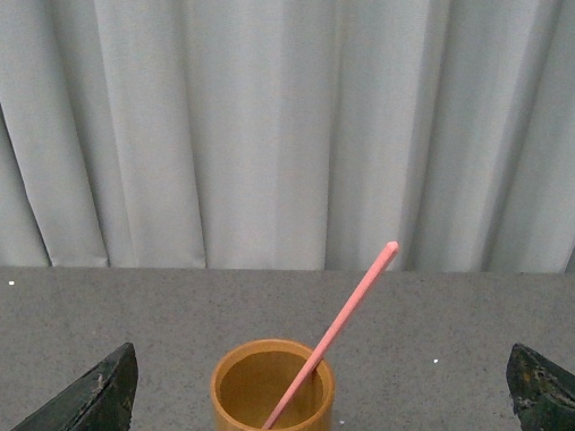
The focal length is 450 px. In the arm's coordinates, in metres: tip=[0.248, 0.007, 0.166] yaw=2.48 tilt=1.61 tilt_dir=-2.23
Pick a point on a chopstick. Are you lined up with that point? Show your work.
Chopstick: at (335, 329)
Where the gripper would land if lowered straight down: below the image
Error right in the image ≈ 0.026 m
Error up in the image ≈ 0.154 m
Image right, in the arm's axes = (cos(yaw), sin(yaw)) = (cos(2.48), sin(2.48)) = (-0.789, 0.614)
Image up, in the arm's axes = (-sin(yaw), cos(yaw)) = (-0.614, -0.789)
Move = error right × image right + error up × image up = 0.026 × (-0.789, 0.614) + 0.154 × (-0.614, -0.789) = (-0.115, -0.106) m
Goal = tip + move = (0.248, 0.007) + (-0.115, -0.106) = (0.133, -0.099) m
Length of the move = √((-0.115)² + (-0.106)²) = 0.156 m
Lined up (within 0.02 m)? 0.156 ≥ 0.02, so no
